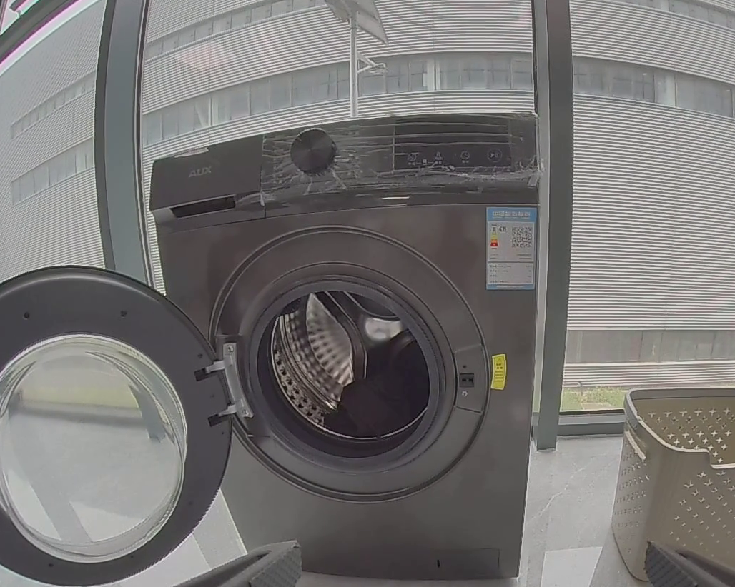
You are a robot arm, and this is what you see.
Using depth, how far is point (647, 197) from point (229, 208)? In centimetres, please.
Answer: Roughly 106.8 centimetres in a straight line.
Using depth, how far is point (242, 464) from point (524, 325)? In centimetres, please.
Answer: Roughly 55.4 centimetres in a straight line.
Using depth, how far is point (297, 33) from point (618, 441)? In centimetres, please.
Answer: Roughly 172.2 centimetres in a straight line.
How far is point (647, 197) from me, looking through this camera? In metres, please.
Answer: It's about 0.890 metres away.
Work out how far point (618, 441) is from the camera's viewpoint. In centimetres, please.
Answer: Estimated at 97.4 centimetres.
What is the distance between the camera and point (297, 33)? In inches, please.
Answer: Roughly 45.2 inches from the viewpoint.
